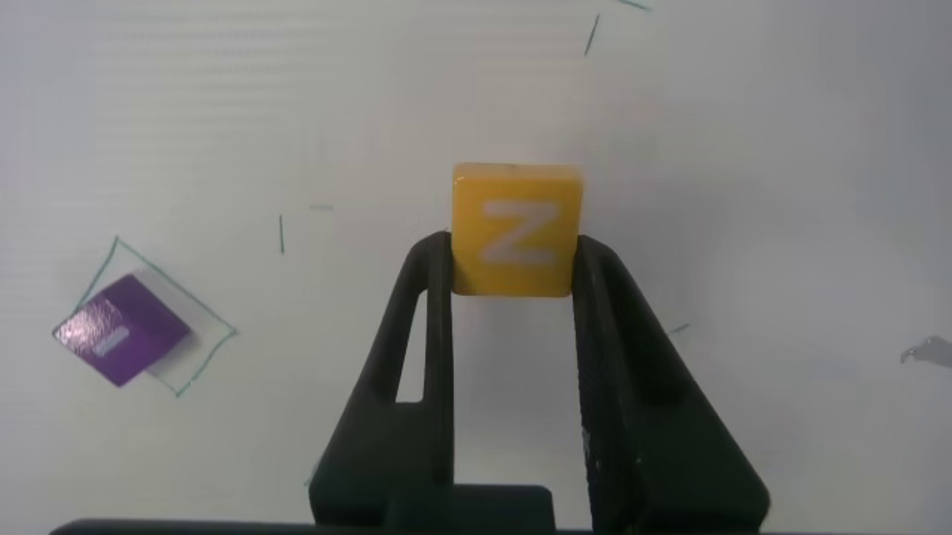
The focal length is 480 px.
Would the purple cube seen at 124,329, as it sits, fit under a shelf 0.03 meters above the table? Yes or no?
Yes.
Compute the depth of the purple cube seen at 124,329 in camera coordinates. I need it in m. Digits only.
0.166
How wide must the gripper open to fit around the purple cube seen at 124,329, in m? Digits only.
0.032
